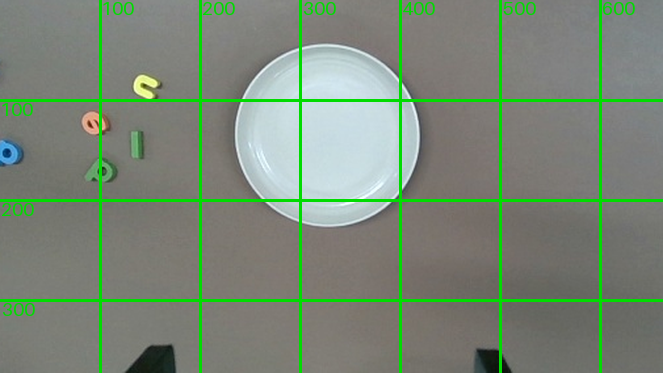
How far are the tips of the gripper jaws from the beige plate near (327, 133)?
~41.9 cm
